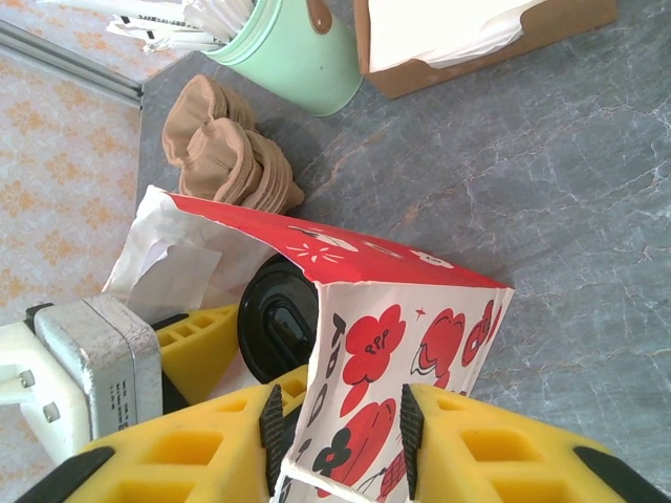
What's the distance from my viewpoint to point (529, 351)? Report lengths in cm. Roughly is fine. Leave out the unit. 33
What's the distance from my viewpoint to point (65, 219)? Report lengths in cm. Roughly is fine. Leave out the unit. 72
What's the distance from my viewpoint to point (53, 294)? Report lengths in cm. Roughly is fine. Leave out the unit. 69
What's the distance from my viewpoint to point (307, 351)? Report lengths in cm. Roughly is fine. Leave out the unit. 22
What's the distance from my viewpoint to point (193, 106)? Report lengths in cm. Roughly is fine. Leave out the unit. 51
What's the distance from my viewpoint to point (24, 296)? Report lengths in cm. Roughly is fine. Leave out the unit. 66
